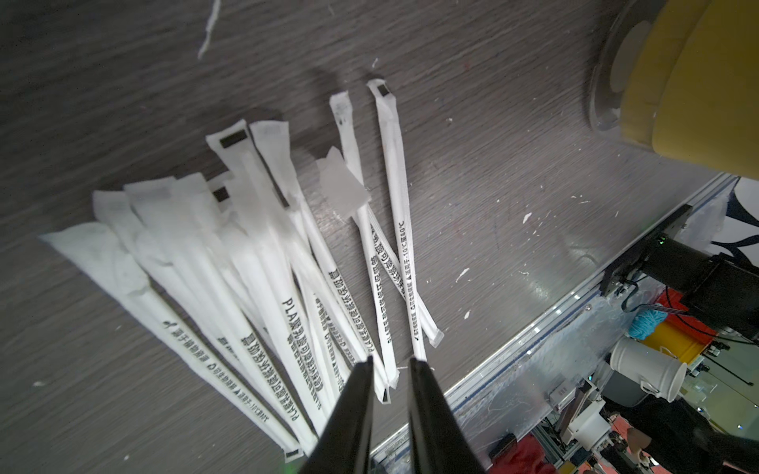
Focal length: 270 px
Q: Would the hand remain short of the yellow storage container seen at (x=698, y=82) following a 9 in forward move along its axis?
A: No
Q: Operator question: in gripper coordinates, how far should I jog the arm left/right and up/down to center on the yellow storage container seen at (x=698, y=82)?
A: Right 17.1 cm, up 8.9 cm
